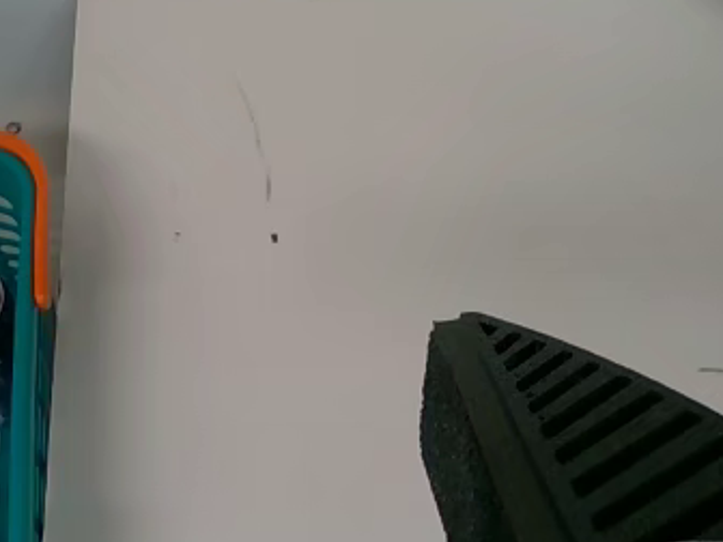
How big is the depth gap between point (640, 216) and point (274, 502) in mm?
100 mm
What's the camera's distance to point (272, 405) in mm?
456 mm
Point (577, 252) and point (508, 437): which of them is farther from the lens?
Point (577, 252)
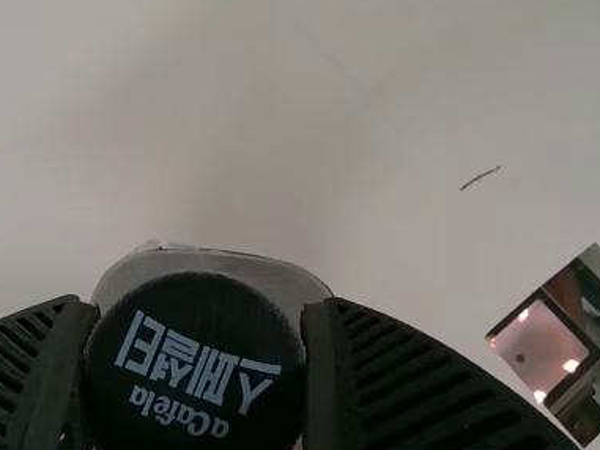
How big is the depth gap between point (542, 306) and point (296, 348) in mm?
179 mm
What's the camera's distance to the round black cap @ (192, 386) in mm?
100 mm
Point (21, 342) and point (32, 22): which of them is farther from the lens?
Point (32, 22)
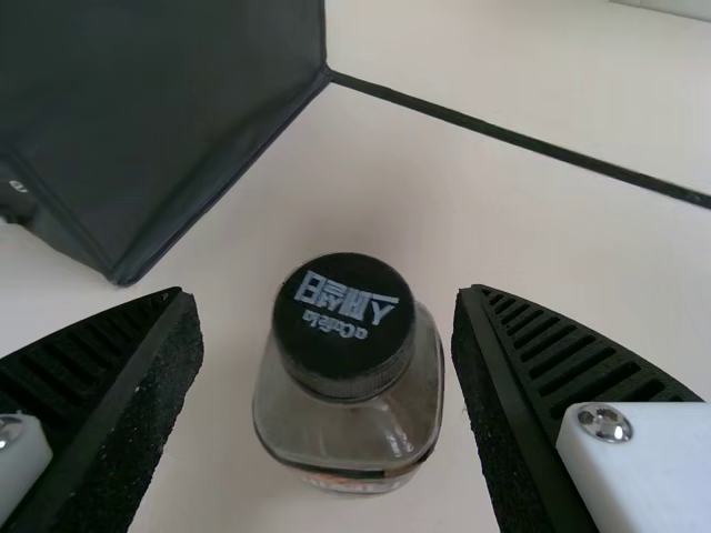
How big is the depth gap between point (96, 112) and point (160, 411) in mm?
144 mm
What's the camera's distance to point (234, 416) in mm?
259 mm
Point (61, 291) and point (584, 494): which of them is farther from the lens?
Point (61, 291)
